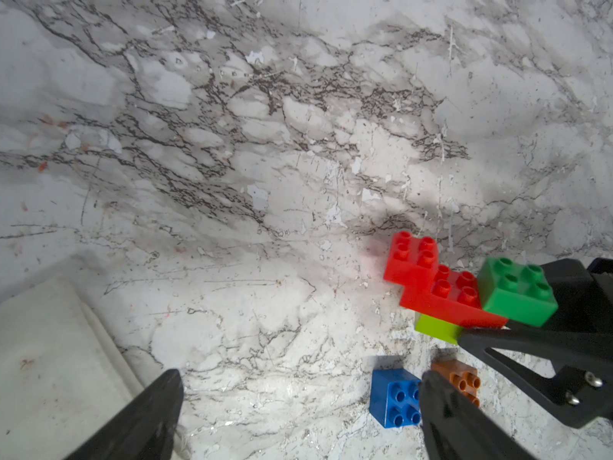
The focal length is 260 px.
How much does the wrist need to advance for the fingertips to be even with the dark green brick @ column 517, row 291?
roughly 0.057m

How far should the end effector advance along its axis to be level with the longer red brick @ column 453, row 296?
roughly 0.069m

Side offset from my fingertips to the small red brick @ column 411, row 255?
right by 0.075m

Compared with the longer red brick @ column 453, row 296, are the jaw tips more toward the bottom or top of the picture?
bottom

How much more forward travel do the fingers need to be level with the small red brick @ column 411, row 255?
roughly 0.084m

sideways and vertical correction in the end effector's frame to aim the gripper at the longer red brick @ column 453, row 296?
right by 0.099m; down by 0.020m

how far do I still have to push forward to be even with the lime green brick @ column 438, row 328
roughly 0.068m

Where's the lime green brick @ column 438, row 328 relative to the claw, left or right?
right

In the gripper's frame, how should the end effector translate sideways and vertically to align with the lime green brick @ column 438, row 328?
right by 0.095m; down by 0.045m

